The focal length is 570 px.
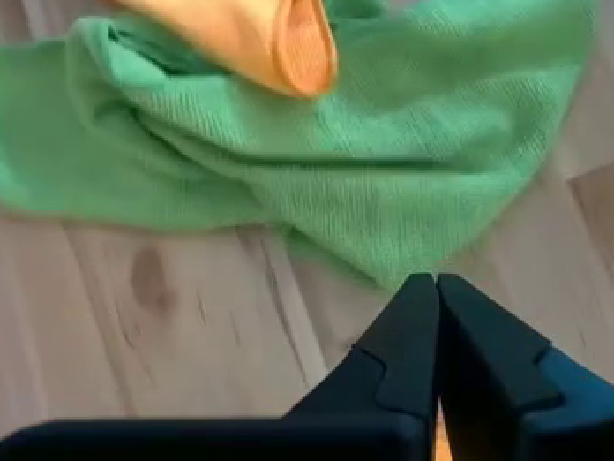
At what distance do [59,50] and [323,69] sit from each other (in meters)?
0.129

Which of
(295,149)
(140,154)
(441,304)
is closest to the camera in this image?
(441,304)

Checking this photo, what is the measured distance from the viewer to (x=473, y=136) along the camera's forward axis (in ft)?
0.777

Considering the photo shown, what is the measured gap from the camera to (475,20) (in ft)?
0.776

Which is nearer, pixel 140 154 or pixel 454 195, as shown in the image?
pixel 454 195

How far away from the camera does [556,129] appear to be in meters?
0.252

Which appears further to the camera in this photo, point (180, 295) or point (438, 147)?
point (180, 295)

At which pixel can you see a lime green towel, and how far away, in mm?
[323, 129], 235 mm

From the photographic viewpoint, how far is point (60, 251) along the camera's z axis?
29.4 centimetres

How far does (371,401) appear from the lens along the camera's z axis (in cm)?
6.2

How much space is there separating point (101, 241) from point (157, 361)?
0.064 m

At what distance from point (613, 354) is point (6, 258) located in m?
0.286

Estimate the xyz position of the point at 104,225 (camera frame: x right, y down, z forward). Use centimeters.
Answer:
(-9.5, -0.3, 29.1)

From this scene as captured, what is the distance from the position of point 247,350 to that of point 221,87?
117 millimetres

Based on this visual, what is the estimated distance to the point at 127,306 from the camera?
284mm

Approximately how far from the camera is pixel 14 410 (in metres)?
0.288

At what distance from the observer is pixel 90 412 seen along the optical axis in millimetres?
280

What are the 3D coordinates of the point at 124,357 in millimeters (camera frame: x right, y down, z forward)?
(-82, 58, 281)
